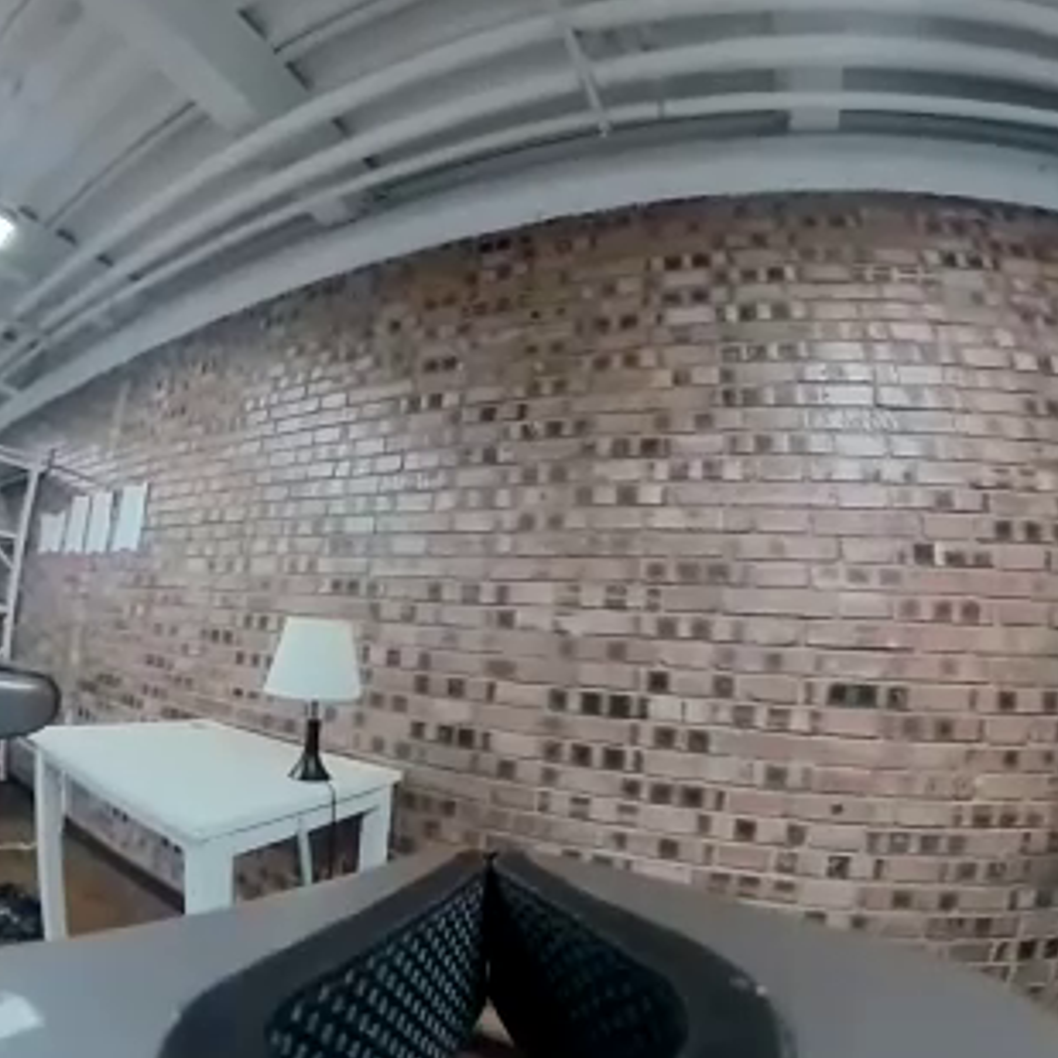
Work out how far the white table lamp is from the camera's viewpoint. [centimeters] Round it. 105 cm
